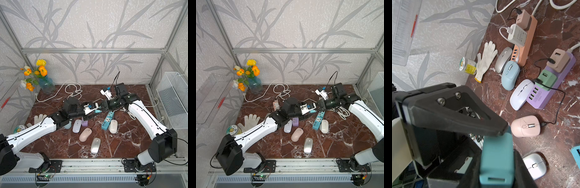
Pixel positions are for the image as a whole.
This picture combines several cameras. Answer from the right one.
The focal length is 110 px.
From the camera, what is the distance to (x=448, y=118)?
89mm

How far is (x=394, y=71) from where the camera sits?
0.606 metres

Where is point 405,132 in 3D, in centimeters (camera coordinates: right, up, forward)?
(-7.7, -3.5, 11.0)

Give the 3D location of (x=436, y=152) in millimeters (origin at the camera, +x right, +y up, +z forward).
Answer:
(-55, -62, 125)

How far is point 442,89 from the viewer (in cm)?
12.3

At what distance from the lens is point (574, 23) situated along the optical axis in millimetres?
271

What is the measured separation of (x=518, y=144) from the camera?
359 mm

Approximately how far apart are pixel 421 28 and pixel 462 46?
209 millimetres

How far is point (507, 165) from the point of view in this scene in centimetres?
7.4

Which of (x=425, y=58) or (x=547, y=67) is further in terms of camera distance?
(x=425, y=58)

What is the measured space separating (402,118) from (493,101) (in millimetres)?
408

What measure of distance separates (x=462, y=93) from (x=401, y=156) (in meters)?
0.078

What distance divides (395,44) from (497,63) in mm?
416

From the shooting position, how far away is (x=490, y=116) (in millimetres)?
98

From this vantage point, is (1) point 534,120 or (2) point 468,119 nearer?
(2) point 468,119

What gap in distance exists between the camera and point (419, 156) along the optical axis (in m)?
0.112
